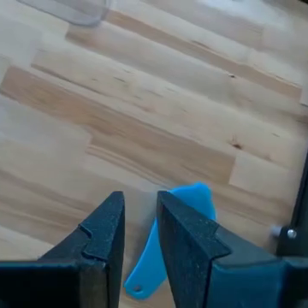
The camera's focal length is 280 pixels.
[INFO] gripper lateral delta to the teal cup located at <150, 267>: right by 2.4 cm
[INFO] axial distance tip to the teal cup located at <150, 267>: 13.2 cm
